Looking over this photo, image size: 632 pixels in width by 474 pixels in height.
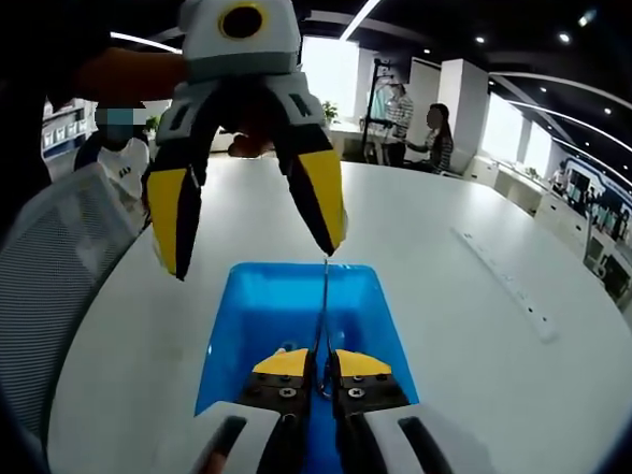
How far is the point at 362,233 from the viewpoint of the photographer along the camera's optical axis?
1.138 ft

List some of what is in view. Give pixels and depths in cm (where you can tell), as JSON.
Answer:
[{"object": "blue container", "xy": [246, 340], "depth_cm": 17.4}, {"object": "mesh chair", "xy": [42, 299]}, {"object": "white power strip", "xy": [510, 287], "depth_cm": 25.0}]

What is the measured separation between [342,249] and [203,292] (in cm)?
18.4

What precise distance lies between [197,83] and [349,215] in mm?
326

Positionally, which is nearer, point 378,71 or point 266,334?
point 266,334

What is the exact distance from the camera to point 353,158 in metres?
2.61

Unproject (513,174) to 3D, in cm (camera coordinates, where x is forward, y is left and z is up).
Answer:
(220.2, -274.9, 93.3)

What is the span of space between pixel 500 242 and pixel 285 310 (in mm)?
462

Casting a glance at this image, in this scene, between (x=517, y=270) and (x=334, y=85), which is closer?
(x=517, y=270)

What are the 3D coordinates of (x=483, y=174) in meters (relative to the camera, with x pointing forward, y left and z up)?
(2.492, -2.345, 0.923)

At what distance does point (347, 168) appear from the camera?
69.2 cm

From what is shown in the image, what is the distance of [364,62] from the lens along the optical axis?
10.444 ft

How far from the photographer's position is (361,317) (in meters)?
0.19

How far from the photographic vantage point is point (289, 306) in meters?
0.20

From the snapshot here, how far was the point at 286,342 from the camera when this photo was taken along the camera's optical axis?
177 millimetres

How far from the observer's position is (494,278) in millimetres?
268

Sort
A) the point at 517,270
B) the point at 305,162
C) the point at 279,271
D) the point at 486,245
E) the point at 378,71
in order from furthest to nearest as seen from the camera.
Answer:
1. the point at 378,71
2. the point at 486,245
3. the point at 517,270
4. the point at 279,271
5. the point at 305,162

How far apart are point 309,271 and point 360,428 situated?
5.75 inches
